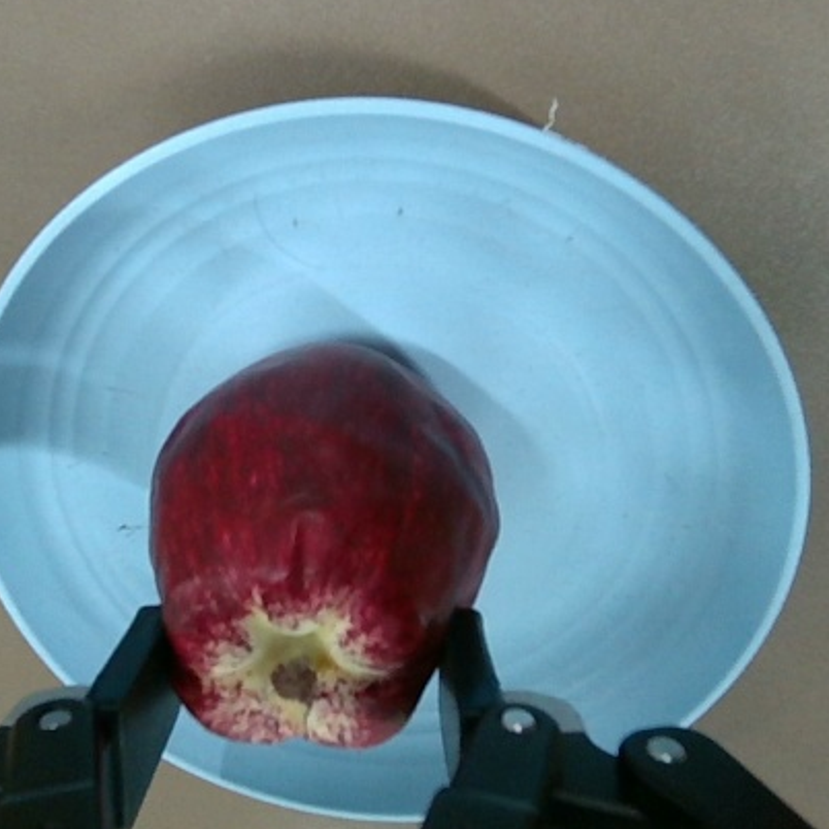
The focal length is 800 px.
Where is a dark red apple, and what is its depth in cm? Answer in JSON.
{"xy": [324, 506], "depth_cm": 13.1}
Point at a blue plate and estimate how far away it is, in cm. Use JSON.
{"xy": [613, 366], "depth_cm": 18.6}
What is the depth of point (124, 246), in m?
0.18
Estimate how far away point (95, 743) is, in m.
0.11
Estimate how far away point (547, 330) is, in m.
0.19
